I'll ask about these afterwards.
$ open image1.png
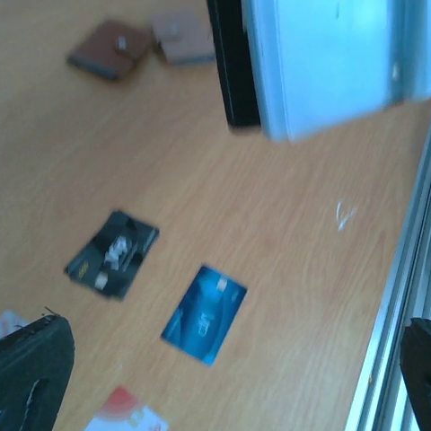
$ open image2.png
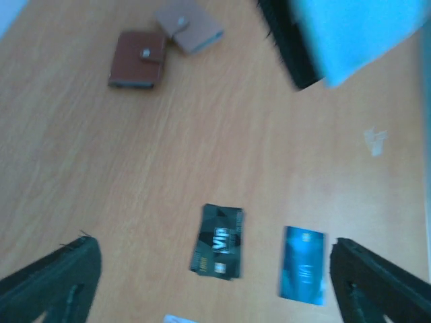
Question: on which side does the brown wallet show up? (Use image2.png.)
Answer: left

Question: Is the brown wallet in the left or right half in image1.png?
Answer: left

